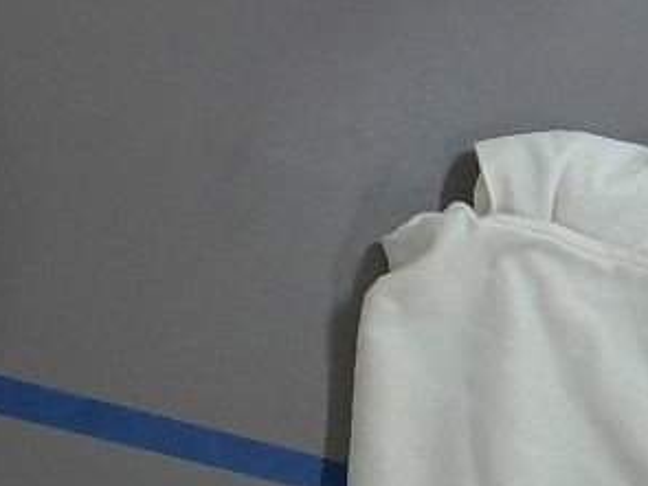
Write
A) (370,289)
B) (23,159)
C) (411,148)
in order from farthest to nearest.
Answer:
(411,148) > (370,289) > (23,159)

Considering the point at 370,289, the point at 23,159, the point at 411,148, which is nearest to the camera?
the point at 23,159

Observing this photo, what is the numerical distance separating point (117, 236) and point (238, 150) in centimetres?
5.0

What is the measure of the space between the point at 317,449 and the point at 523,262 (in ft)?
0.307

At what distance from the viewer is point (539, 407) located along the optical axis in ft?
1.129

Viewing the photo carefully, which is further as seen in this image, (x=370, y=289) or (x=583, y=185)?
(x=583, y=185)

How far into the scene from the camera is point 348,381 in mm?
321

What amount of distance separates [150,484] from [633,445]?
0.542 ft

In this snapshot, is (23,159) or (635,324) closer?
(23,159)

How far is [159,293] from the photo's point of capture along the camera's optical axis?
0.982 ft

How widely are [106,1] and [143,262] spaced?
85mm

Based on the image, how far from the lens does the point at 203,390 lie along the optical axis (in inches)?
11.75

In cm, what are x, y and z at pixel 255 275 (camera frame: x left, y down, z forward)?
(2.1, 1.0, 31.4)

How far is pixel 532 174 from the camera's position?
1.170ft

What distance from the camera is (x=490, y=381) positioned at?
0.339 metres

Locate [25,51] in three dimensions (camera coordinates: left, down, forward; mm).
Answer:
(90, -57, 298)

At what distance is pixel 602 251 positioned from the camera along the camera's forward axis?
36.3 centimetres

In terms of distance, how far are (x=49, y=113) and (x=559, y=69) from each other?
194 mm

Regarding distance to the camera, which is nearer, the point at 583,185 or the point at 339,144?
the point at 339,144

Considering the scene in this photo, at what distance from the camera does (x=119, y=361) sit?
0.949 feet

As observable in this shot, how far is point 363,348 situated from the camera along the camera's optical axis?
0.319 m

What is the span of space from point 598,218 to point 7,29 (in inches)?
8.26

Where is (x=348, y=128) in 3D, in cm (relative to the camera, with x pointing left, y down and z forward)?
(-0.8, -3.8, 34.2)
